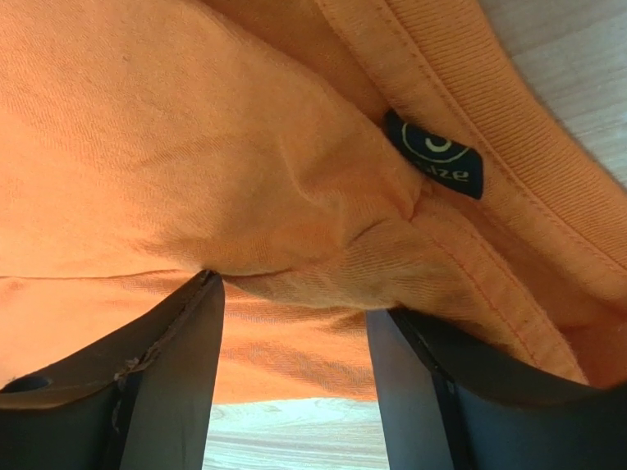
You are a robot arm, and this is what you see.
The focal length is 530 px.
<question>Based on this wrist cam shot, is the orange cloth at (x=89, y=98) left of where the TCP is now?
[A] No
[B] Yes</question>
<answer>B</answer>
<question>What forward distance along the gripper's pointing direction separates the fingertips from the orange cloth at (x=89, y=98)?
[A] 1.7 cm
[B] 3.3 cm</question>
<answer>A</answer>
